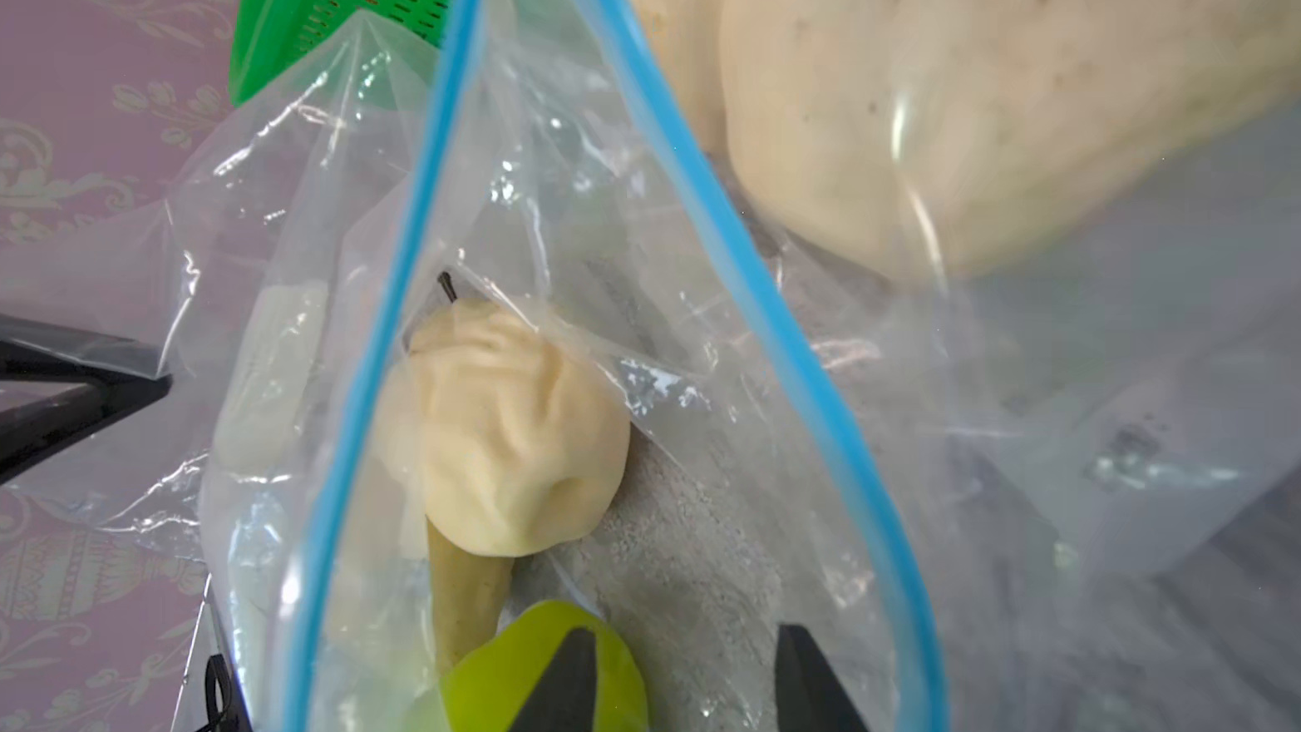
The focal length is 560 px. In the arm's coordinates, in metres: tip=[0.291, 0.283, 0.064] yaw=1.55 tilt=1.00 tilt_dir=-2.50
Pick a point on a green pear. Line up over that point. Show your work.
Green pear: pixel (478, 699)
Spot straight below the gripper: (837, 619)
Error right in the picture ≈ -0.064 m
Error up in the picture ≈ -0.017 m
Picture right, in the arm's axes = (cos(yaw), sin(yaw)) = (cos(1.55), sin(1.55)) = (0.021, 1.000)
Picture up, in the arm's axes = (-sin(yaw), cos(yaw)) = (-1.000, 0.021)
Move = error right · picture right + error up · picture up = -0.064 · (0.021, 1.000) + (-0.017) · (-1.000, 0.021) = (0.016, -0.064) m
Target = tip + move = (0.291, 0.283) + (0.016, -0.064) = (0.307, 0.219) m
Distance to move = √(0.016² + (-0.064)²) = 0.066 m
Lined up before moving (within 0.02 m)? 0.066 ≥ 0.02, so no
